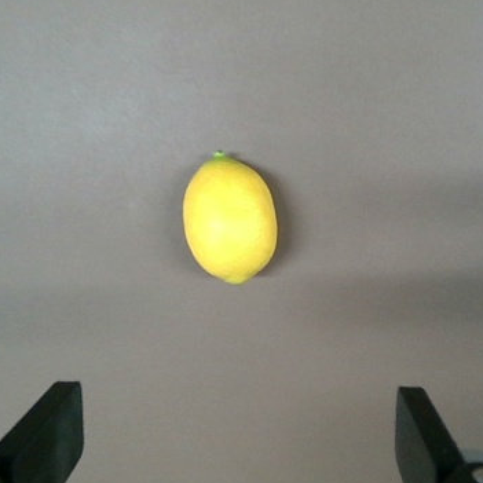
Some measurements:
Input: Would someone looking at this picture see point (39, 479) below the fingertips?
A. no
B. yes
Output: B. yes
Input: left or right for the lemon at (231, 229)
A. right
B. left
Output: B. left
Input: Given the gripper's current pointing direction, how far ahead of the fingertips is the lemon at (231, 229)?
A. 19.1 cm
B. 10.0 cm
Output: A. 19.1 cm
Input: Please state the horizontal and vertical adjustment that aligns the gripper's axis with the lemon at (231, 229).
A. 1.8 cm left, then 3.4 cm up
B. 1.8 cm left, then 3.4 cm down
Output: A. 1.8 cm left, then 3.4 cm up
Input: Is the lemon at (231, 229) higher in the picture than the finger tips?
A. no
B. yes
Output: B. yes
